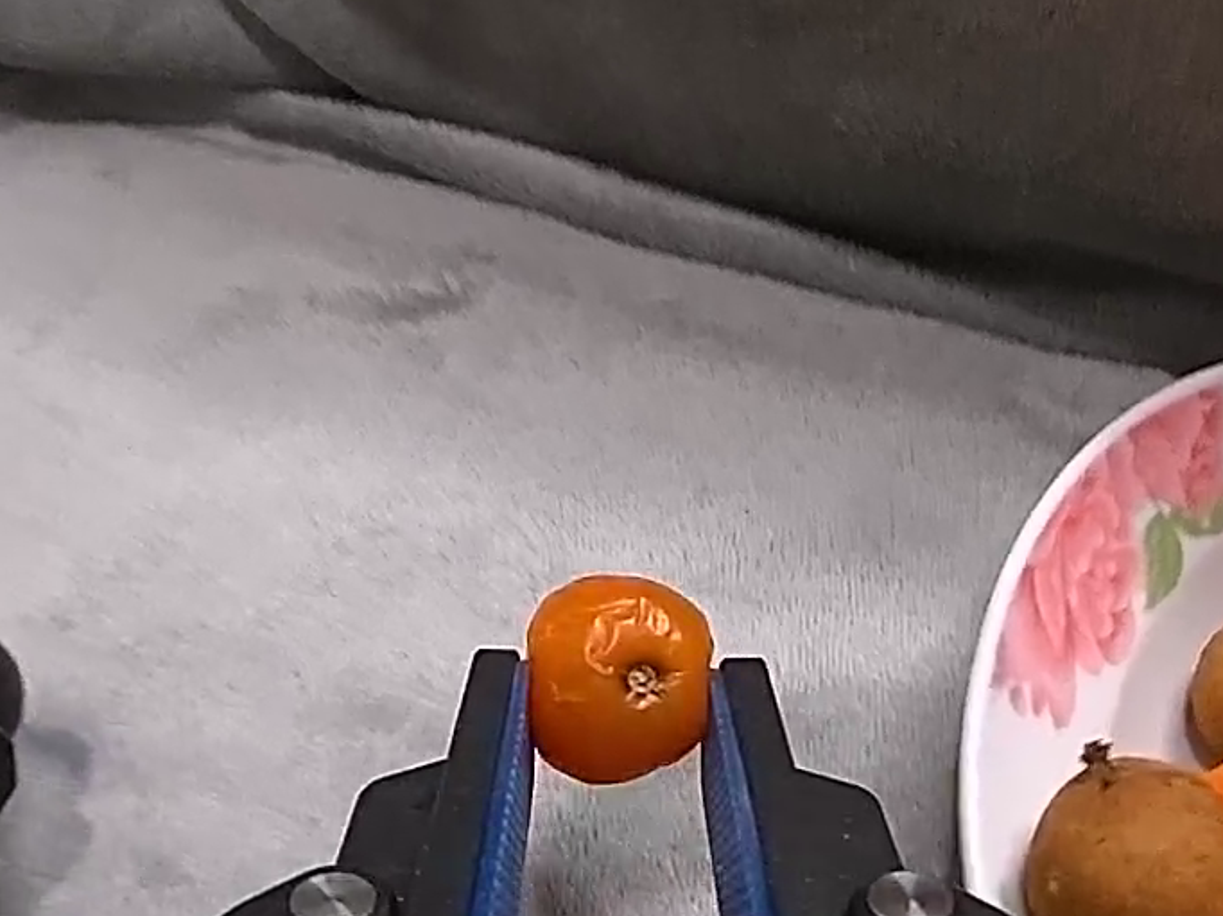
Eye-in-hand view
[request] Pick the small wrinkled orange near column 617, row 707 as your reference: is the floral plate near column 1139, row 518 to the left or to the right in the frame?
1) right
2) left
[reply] 1)
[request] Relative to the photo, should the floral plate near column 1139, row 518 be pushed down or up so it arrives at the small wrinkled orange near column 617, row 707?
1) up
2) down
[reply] 2)
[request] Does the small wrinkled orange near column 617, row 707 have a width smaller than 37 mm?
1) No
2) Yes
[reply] 2)
